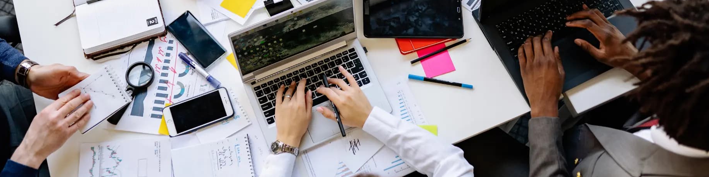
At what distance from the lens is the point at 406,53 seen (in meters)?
1.16

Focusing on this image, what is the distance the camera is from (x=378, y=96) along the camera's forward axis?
111 centimetres

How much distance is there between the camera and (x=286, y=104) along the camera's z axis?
1.07 metres

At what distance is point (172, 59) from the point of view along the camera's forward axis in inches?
45.6

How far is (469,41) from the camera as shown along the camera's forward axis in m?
1.17

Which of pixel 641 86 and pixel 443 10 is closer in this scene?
pixel 641 86

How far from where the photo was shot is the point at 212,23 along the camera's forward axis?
46.9 inches

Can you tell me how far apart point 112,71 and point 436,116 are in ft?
2.90

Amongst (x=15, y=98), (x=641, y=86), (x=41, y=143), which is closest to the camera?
(x=641, y=86)

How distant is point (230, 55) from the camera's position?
117cm

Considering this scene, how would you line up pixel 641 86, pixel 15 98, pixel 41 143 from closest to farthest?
pixel 641 86
pixel 41 143
pixel 15 98

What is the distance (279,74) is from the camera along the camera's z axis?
111cm

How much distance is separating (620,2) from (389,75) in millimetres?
699

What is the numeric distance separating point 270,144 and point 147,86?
0.38 meters

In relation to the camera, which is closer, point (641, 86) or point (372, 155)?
point (641, 86)

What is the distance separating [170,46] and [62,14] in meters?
0.33

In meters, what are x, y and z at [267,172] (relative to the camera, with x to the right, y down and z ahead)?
(-0.22, 0.21, 1.05)

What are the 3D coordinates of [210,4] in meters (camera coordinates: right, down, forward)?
(-0.42, -0.25, 1.21)

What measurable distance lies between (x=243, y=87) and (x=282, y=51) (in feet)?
0.57

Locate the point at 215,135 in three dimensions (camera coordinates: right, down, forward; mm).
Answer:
(-370, 126, 1109)

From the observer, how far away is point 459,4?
1176 mm

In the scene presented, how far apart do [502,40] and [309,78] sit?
0.54 m
